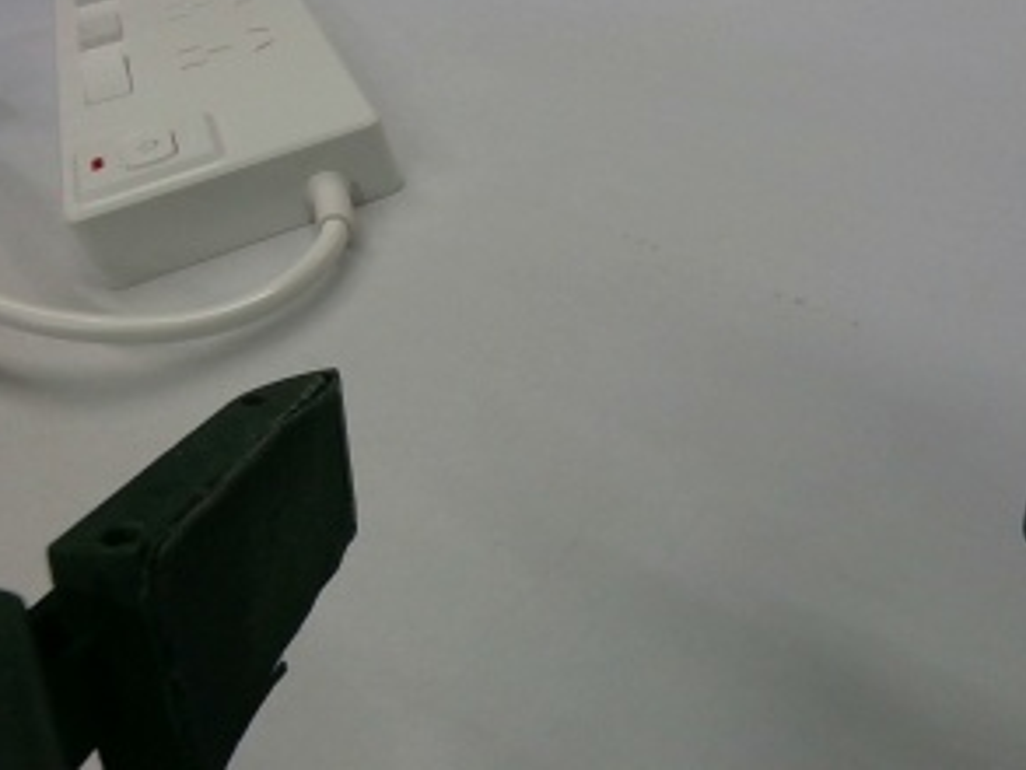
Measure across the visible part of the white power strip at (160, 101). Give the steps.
Actual size ≈ 8.4 cm
Edge pixels: (59, 137), (330, 42)
Size in the image = √((330 − 59)² + (137 − 42)²) = 287 px
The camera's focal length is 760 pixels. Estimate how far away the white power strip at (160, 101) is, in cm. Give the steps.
Distance from the camera = focal length × actual size ÷ size in the image = 760 × 8.4 ÷ 287 = 22.2 cm
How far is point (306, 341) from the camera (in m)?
0.192
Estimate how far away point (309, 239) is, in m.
0.220
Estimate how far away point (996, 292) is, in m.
0.187
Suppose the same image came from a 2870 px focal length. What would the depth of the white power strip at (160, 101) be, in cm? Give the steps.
Distance from the camera = focal length × actual size ÷ size in the image = 2870 × 8.4 ÷ 287 = 84.0 cm
